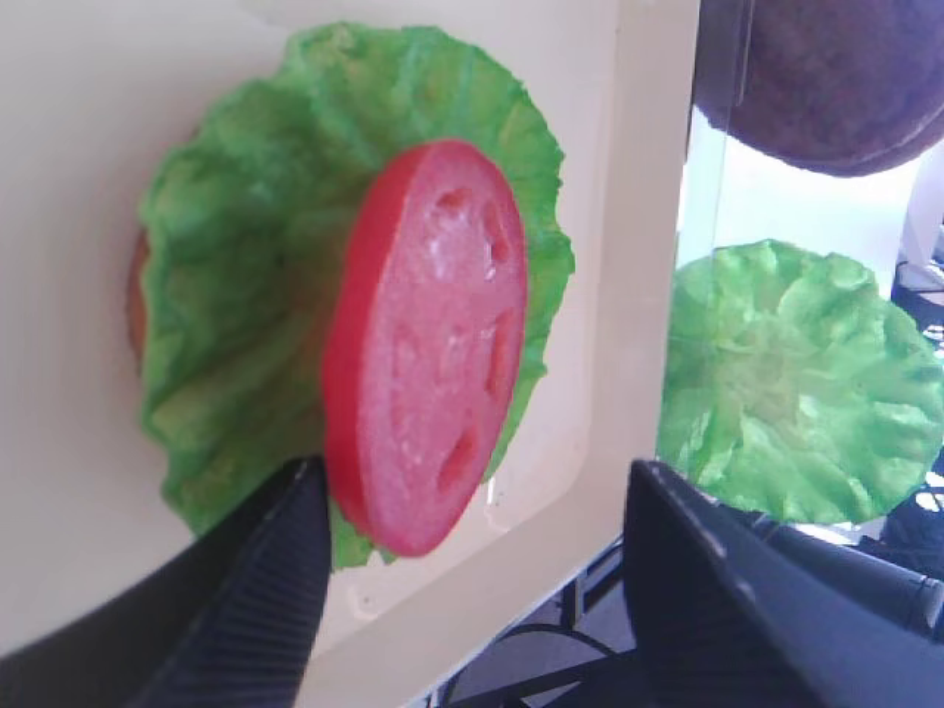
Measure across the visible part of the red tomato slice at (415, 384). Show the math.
Physical span: about 7.4 cm
Edge pixels: (380, 544), (469, 145)
Span in pixels = sqrt((469 - 380)^2 + (544 - 145)^2) = 409 px
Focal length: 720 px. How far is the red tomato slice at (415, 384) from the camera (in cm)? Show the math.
Distance from the camera = focal length * physical span / span in pixels = 720 * 7.4 / 409 = 13.0 cm
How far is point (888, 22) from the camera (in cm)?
21.2
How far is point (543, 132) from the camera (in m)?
0.178
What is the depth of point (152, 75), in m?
0.131
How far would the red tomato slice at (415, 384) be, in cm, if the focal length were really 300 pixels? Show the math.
Distance from the camera = focal length * physical span / span in pixels = 300 * 7.4 / 409 = 5.4 cm
